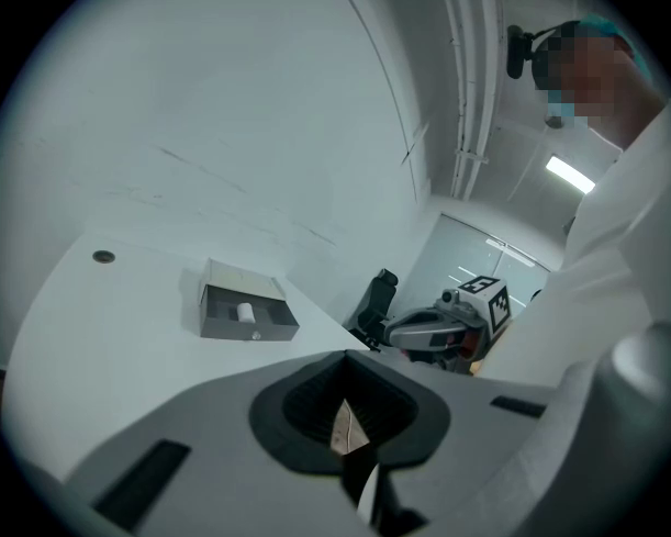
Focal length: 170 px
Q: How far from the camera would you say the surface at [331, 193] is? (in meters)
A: 0.784 m.
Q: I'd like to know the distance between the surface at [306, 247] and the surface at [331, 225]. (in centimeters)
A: 18.6 cm.
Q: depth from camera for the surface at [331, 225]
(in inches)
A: 35.6 in.
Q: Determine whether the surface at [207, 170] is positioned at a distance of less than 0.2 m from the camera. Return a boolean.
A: False
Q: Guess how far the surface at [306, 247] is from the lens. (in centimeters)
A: 85.5 cm.
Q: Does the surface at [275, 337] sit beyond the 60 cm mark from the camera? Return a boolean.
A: False
